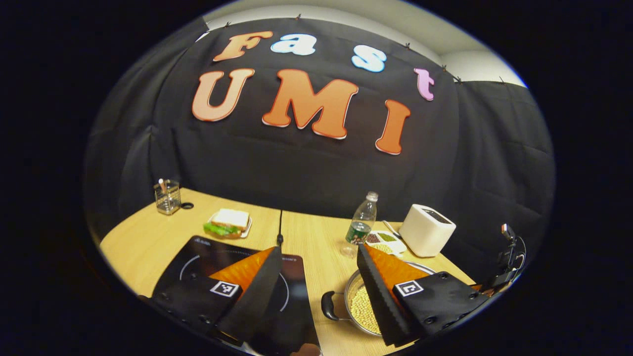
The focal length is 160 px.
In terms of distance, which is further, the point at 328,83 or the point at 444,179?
the point at 444,179

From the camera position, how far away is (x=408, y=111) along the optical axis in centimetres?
59.7

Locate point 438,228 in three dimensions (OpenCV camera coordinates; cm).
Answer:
(40.2, 18.1, 37.5)

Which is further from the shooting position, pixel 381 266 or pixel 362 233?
pixel 362 233

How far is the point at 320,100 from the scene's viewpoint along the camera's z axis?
570 mm

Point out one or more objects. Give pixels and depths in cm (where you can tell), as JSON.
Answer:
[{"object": "cooktop", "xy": [198, 252], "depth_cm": 23.0}, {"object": "bottle", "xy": [362, 219], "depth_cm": 38.8}, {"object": "pot", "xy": [363, 309]}]

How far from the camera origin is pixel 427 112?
0.600 metres

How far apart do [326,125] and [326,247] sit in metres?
0.510

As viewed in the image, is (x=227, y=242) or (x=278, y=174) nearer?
(x=227, y=242)

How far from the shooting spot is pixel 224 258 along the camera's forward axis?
9.78 inches

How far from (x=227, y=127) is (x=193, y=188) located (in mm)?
402

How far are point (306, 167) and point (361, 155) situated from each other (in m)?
0.237

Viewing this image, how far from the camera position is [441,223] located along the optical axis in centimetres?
38.1

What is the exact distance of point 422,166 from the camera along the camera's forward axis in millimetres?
639

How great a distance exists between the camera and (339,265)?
1.217ft

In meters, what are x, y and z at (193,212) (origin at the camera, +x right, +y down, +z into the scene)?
(-0.435, 0.133, 0.427)

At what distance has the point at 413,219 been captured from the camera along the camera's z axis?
509mm

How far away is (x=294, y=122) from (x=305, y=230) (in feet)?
1.525
